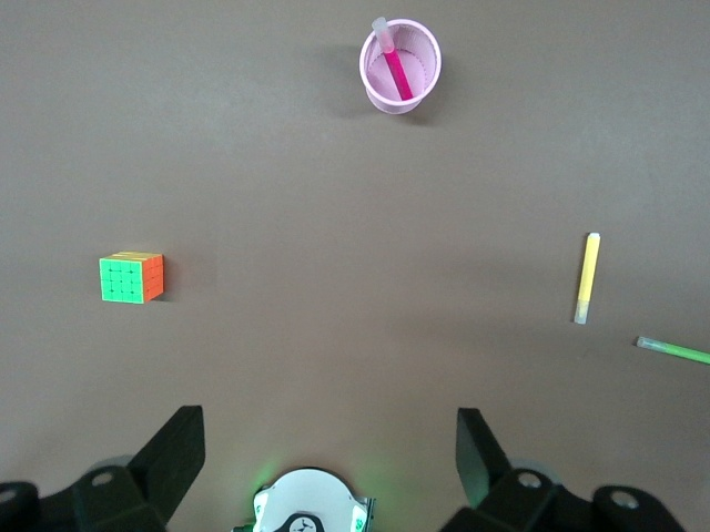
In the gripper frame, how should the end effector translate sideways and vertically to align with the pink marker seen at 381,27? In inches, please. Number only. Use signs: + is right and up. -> [1.3, 11.5]
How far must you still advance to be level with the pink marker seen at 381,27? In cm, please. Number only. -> 31.2
